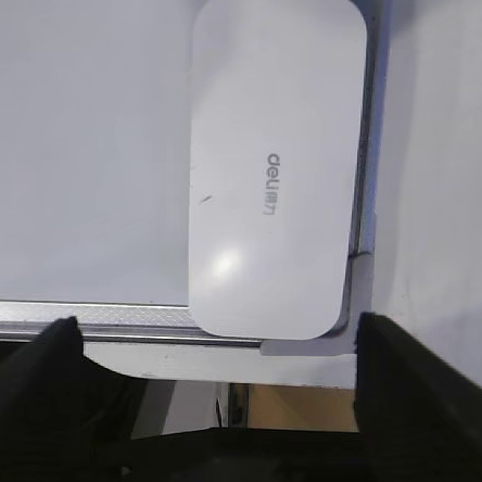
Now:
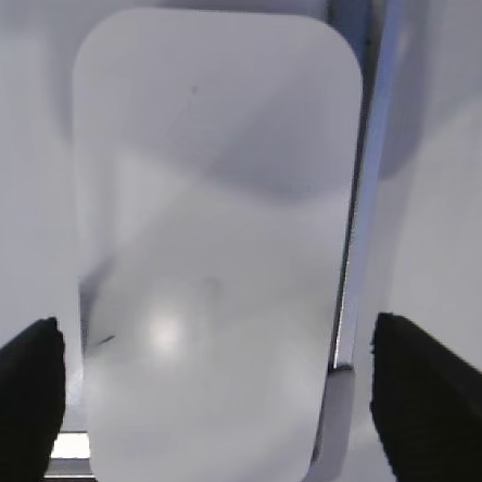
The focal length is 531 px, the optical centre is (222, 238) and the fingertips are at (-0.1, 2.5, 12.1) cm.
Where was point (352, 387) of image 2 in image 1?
[372, 267]
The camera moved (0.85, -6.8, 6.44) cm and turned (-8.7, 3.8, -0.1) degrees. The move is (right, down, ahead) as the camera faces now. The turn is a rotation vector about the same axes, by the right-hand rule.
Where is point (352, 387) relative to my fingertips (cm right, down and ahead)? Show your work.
In image 1: (372, 267)
Lens distortion: small
Corrected for the turn = (372, 267) rotated by (8.7, -3.8, 0.1) degrees = (335, 187)
Shift in y = 187 - 387 = -200 px
Pixels from centre = 187 - 238 = -51 px
Depth = (focal length * move down - pixels from centre * move ahead) / shift = (531 * (-6.8) - (-51) * 6.44) / (-200) = (-3610.8 - (-328.44)) / (-200) = -3282.36 / (-200) = 16.4 cm
Right of the camera = (x - centre x) * depth / focal length = (352 - 222) * 16.4 / 531 = 4.0 cm
Down from the camera = (y - centre y) * depth / focal length = (387 - 238) * 16.4 / 531 = 4.6 cm
From the fingertips = (right, down, depth) - fingertips = (4.0, 4.6, 16.4) - (-0.1, 2.5, 12.1) = (4.1, 2.1, 4.3) cm
Between the fingers? no
